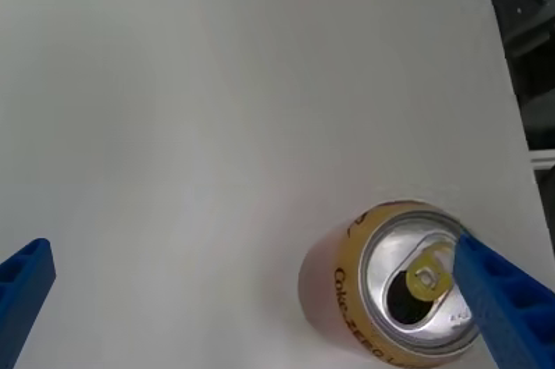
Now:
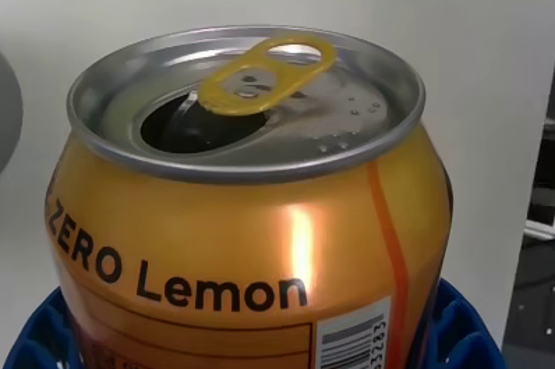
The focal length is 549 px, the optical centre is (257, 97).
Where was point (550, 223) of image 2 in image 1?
out of view
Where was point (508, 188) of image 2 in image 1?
[469, 37]
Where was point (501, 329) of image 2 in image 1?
[534, 202]
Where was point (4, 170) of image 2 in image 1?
out of view
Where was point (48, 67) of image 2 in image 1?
out of view
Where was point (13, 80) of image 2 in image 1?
out of view
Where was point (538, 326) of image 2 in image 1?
out of view
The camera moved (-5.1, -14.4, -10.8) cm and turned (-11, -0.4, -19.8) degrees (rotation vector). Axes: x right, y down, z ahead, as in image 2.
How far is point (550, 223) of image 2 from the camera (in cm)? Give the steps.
In image 1: out of view, so can't triangulate
Depth by eye ≈ 91.8 cm
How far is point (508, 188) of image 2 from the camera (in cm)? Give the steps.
In image 1: (469, 37)
Lens distortion: small
Corrected for the turn = (469, 37) rotated by (11, 0.4, 19.8) degrees = (506, 9)
Disparity in y = 9 - 188 = -179 px
Pixels from centre = 9 - 97 = -88 px
Depth = (focal length * move down - pixels from centre * move ahead) / disparity = (549 * (-14.4) - (-88) * (-10.8)) / (-179) = (-7905.6 - 950.4) / (-179) = -8856 / (-179) = 49.5 cm
